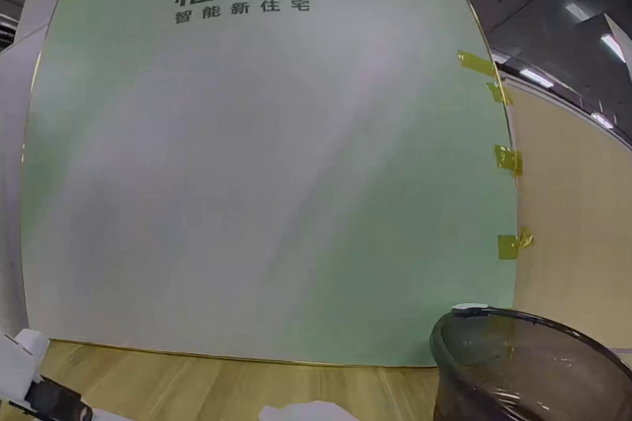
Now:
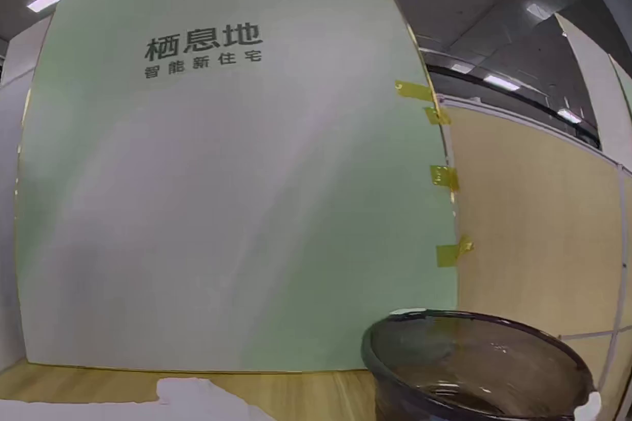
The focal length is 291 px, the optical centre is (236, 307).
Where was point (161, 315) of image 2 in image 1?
[183, 289]
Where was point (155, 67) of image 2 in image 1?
[186, 12]
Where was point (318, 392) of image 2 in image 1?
[361, 390]
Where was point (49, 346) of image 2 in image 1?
[55, 317]
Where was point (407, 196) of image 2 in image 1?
[470, 176]
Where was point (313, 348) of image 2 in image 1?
[357, 338]
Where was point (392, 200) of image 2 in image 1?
[455, 177]
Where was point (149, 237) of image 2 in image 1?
[173, 197]
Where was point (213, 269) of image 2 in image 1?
[248, 238]
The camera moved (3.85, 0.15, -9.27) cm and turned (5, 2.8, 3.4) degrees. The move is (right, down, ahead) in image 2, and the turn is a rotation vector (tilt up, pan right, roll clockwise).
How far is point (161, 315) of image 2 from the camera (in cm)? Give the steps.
Same point in image 1: (183, 289)
Lens distortion: small
Corrected for the turn = (183, 289) rotated by (-5, -2.8, -3.4) degrees = (168, 318)
Disparity in x = 168 - 161 = 7 px, too small to triangulate
Depth ≈ 64.1 cm
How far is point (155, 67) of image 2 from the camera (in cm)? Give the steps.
Same point in image 1: (186, 12)
Lens distortion: too large to triangulate
Depth ≈ 56.4 cm
